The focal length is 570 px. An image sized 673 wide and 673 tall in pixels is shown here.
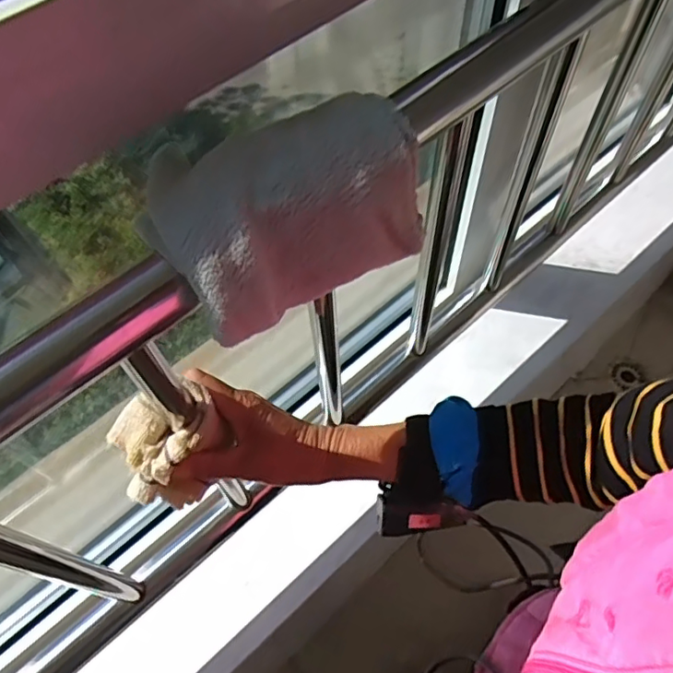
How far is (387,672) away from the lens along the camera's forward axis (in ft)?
4.788

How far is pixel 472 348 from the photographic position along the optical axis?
2.576 feet

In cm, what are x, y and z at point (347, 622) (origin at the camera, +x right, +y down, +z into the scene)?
(2.7, 74.0, 147.5)

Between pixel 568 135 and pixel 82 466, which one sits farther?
pixel 568 135

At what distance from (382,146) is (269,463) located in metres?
0.236

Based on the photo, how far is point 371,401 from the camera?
64.9 centimetres

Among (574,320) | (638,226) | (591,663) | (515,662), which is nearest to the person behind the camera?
(591,663)

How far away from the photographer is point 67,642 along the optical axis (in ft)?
1.754

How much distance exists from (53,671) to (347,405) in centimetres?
37.6

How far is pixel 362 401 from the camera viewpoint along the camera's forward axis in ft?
2.095

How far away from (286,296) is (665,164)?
89.0 centimetres

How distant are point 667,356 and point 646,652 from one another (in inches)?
61.91

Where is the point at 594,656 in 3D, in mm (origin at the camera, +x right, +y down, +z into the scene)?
(119, 148, 264)

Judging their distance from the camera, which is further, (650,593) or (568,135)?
(568,135)

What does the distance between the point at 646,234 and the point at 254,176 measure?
0.805 meters

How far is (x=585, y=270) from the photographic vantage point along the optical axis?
85.0cm

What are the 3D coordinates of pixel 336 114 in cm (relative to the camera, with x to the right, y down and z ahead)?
(0.0, -11.7, 30.0)

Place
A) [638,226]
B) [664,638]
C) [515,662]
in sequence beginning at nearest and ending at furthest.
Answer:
1. [664,638]
2. [515,662]
3. [638,226]

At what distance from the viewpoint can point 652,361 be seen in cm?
157.6

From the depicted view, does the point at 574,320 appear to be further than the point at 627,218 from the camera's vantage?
No

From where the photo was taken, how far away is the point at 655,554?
24.4 centimetres

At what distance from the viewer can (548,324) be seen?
806mm

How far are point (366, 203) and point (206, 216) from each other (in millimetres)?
83
